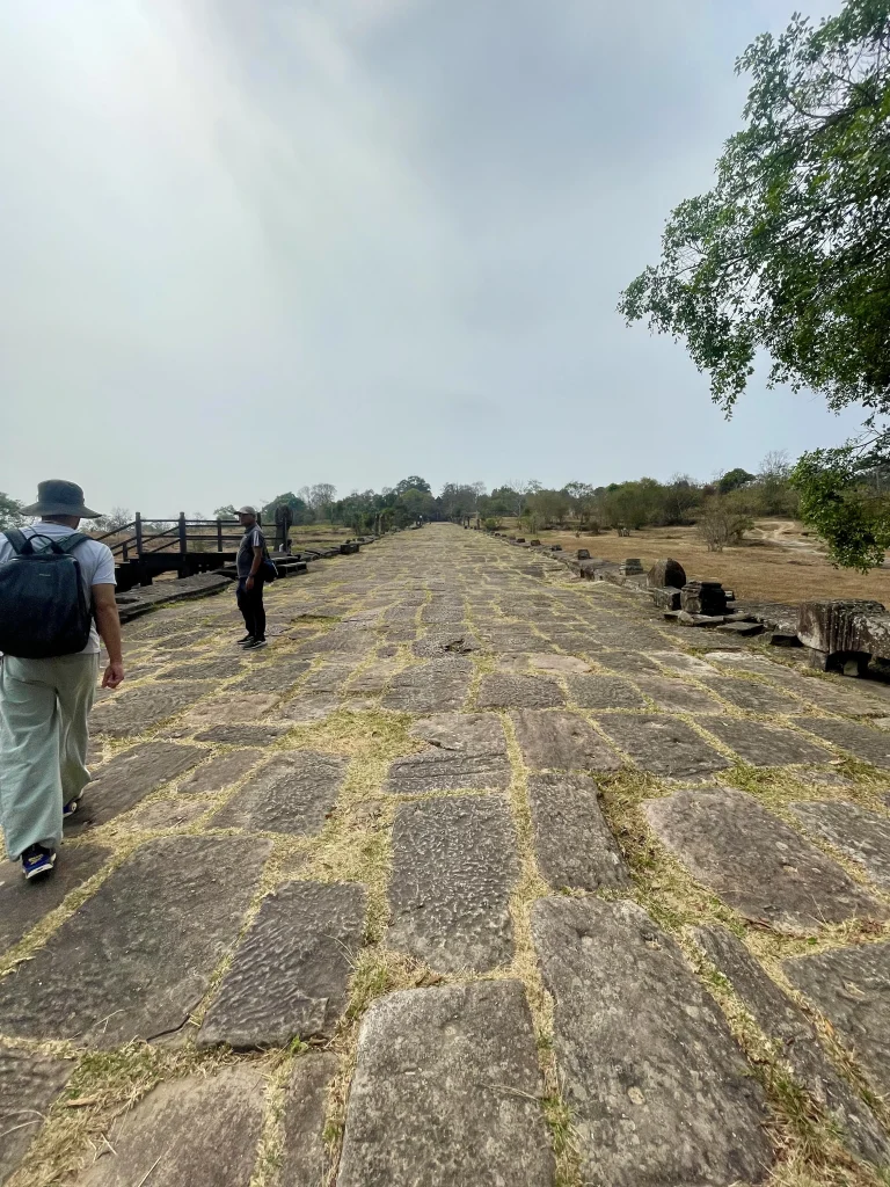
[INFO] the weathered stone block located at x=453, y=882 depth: 2.26 metres.
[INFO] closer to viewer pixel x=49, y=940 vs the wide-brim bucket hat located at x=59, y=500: Pixel x=49, y=940.
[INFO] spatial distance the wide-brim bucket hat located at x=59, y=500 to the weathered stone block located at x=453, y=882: 2.55 metres.
